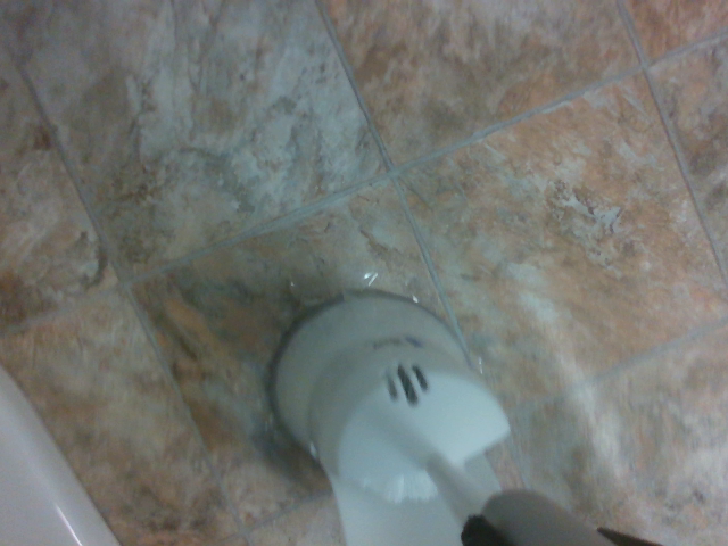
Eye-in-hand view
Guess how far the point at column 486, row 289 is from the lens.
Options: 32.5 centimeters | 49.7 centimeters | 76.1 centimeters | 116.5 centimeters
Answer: 49.7 centimeters
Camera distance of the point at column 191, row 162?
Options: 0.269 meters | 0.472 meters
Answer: 0.472 meters
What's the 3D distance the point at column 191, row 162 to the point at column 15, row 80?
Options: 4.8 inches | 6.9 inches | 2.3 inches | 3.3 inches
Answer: 4.8 inches
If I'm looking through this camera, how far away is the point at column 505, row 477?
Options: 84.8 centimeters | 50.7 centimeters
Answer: 50.7 centimeters
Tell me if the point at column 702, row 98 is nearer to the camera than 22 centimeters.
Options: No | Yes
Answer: No
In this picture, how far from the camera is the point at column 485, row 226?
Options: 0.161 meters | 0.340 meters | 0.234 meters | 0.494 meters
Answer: 0.494 meters
